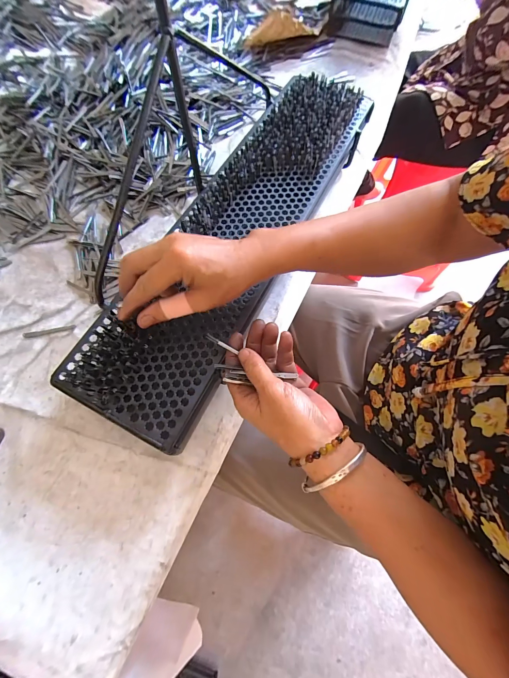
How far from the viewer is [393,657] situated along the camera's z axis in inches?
29.42

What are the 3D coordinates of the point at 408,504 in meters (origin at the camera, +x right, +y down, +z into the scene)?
(0.122, 0.131, 0.226)

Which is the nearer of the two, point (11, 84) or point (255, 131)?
point (255, 131)

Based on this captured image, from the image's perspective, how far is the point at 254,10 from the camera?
68.2 centimetres

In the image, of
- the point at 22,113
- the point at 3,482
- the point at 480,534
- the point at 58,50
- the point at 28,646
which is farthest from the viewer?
the point at 58,50

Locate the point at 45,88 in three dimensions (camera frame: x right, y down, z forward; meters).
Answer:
(-0.394, -0.472, 0.538)

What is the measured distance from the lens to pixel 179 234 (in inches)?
9.54

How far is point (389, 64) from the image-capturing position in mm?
632

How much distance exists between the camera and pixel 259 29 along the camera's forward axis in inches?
23.39

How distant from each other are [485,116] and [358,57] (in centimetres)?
30.4

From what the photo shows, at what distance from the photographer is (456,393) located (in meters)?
0.232

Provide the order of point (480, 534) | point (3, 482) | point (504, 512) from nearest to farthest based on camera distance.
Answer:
point (504, 512) → point (480, 534) → point (3, 482)

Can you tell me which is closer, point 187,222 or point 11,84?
point 187,222

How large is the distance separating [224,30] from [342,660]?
149.5 cm

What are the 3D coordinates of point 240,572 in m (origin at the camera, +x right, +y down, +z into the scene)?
(-0.038, 0.644, 0.788)

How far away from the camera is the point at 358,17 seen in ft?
2.070

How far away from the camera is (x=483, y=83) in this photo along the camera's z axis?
58.0cm

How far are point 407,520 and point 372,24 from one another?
945 millimetres

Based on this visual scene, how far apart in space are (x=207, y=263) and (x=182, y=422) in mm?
153

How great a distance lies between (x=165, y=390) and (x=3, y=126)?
59.5 cm

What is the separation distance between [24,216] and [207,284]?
401 millimetres

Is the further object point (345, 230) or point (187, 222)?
point (187, 222)

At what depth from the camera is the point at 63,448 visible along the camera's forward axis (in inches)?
12.85
